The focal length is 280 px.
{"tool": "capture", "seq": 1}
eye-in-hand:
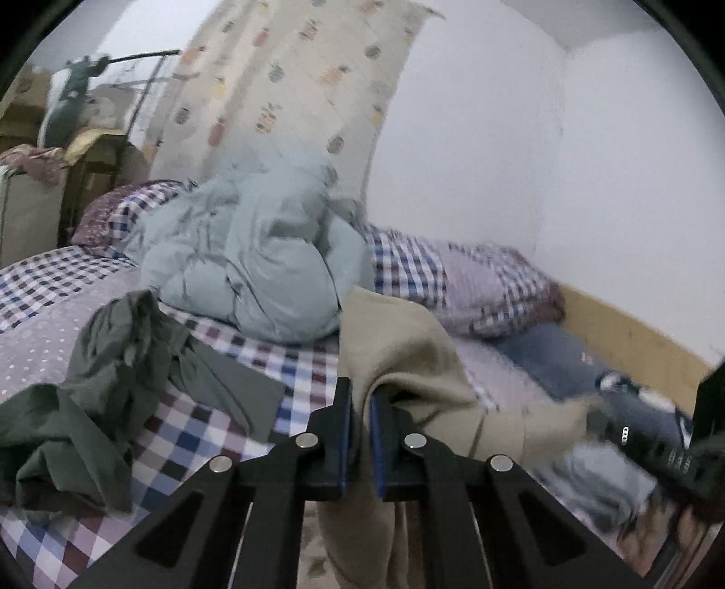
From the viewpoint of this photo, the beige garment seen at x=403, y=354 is 117 millimeters away.
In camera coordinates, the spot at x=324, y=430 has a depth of 84 millimeters.
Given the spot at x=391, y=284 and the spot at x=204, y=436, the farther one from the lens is the spot at x=391, y=284.
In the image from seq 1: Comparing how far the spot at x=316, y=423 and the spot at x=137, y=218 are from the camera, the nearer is the spot at x=316, y=423.
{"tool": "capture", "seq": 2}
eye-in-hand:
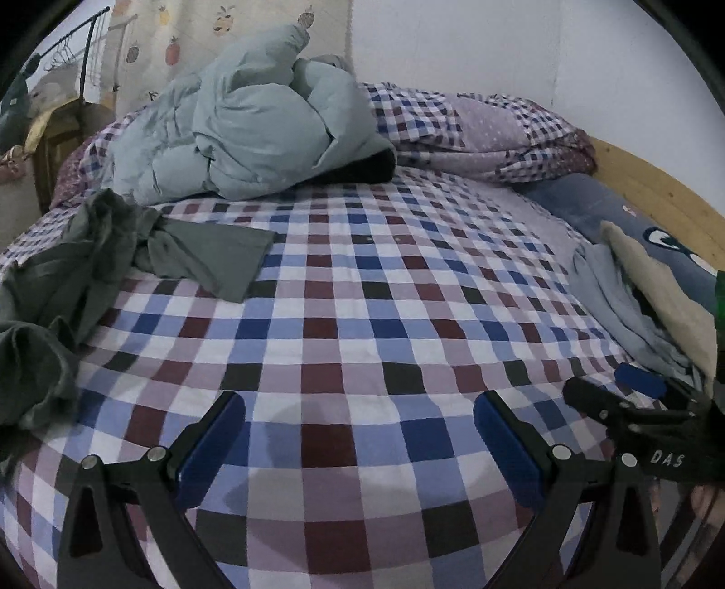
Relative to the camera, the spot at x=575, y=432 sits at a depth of 136 millimeters.
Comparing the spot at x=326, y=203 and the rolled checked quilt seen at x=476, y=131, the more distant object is the rolled checked quilt seen at x=476, y=131.
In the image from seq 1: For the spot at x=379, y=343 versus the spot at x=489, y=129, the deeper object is the spot at x=489, y=129.
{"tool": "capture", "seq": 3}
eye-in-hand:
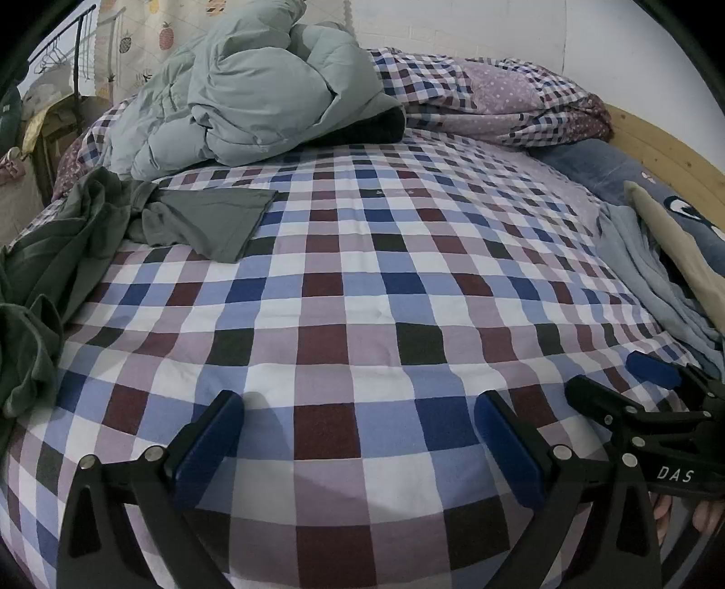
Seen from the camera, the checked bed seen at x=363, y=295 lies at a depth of 161 millimeters.
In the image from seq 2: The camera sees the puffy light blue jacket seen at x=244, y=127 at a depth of 288 millimeters.
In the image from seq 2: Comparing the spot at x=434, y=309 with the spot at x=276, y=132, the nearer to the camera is the spot at x=434, y=309.
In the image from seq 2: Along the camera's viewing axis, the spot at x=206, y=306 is 203 millimeters out.
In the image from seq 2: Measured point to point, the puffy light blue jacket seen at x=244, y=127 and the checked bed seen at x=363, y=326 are 314 millimeters apart.
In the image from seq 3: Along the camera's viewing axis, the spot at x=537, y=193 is 350 millimeters out.
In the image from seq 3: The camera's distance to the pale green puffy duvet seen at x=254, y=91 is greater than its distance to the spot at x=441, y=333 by 102 millimeters.
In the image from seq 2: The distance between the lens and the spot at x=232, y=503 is 90 millimeters.
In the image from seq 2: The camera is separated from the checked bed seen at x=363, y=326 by 202 millimeters.
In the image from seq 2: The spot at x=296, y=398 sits 143 millimeters from the camera.
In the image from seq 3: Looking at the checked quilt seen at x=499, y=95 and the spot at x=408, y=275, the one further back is the checked quilt seen at x=499, y=95.
